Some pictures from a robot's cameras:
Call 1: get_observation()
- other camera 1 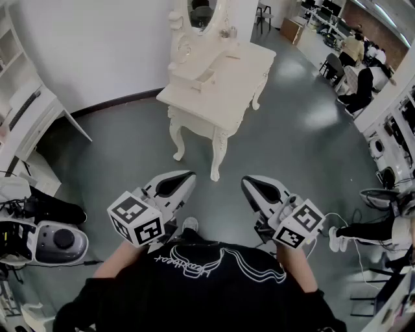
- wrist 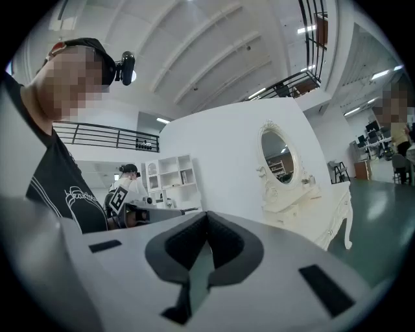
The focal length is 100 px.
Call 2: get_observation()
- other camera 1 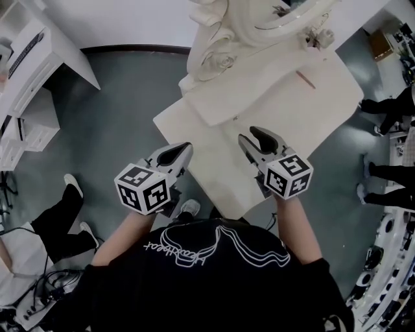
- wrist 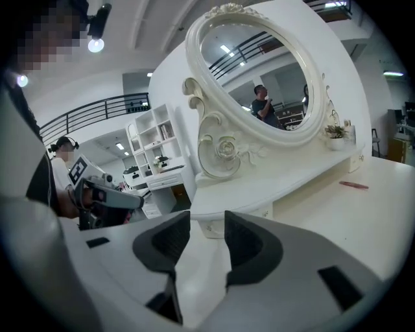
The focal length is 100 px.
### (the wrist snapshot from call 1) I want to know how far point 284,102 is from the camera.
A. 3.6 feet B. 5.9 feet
A

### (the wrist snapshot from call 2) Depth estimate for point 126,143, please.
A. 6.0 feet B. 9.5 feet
B

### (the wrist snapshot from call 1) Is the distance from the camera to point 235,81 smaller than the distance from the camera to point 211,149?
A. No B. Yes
A

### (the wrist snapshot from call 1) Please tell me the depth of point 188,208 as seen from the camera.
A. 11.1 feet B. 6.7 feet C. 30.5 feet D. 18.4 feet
B

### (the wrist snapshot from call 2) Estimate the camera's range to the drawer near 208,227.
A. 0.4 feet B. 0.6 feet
B

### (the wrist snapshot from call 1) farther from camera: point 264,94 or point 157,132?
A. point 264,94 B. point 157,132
B

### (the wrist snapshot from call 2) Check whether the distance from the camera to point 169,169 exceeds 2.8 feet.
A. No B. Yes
B

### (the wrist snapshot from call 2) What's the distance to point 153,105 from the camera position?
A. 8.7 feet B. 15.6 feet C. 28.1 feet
A

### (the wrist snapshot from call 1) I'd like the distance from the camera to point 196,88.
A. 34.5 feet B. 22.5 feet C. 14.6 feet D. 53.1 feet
C

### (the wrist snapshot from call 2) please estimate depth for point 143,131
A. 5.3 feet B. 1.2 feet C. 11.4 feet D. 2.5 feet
A

